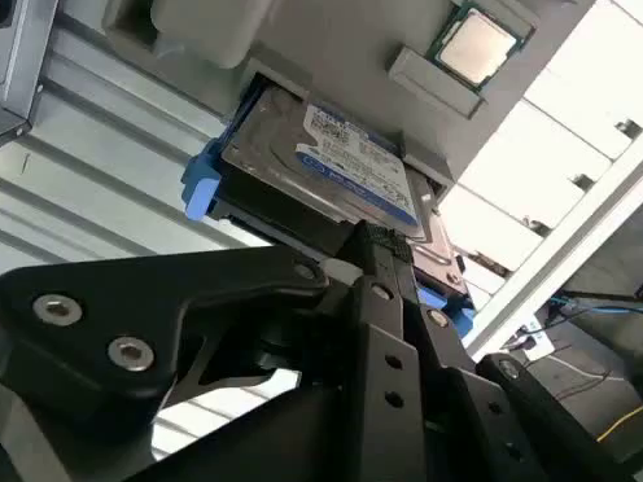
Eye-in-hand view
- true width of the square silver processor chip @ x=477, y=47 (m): 0.03
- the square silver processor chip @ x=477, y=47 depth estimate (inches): 11
